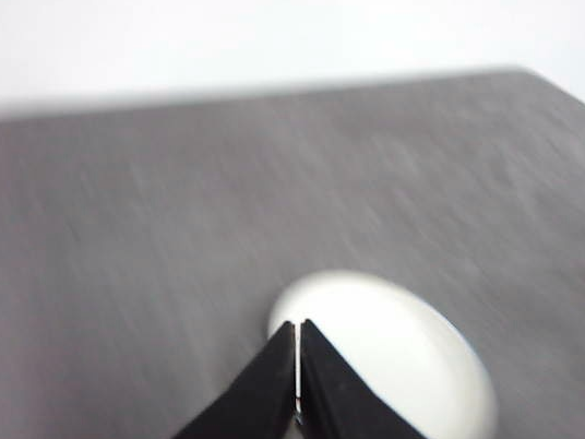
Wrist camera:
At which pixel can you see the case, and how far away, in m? not in view
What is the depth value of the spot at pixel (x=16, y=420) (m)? 0.411 m
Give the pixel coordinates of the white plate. (x=400, y=356)
